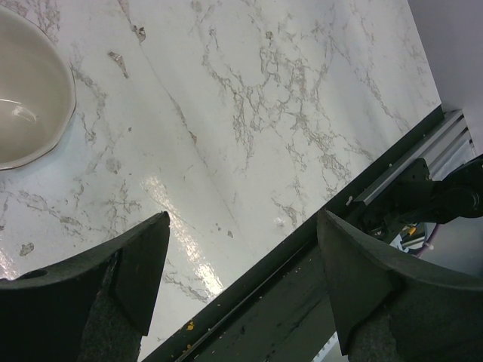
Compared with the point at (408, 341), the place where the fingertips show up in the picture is higher.
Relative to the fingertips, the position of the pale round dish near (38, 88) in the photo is higher.
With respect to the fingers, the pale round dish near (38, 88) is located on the left.
